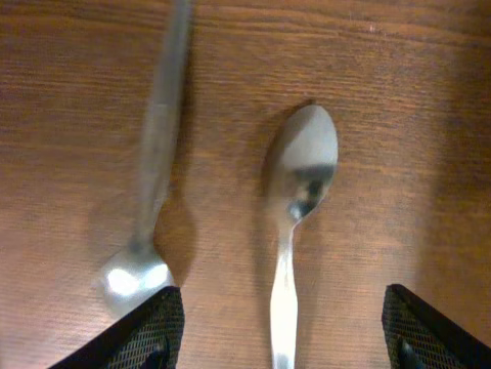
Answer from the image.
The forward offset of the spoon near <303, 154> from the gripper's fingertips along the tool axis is 46 mm.
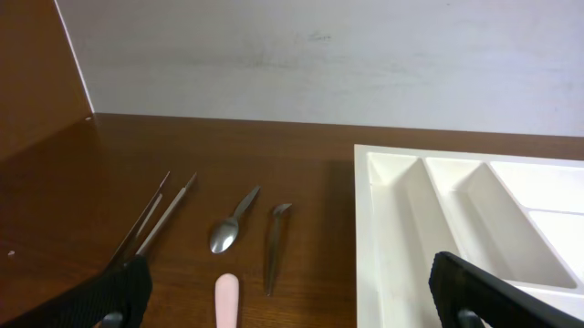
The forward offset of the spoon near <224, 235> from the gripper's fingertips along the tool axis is 194 mm.
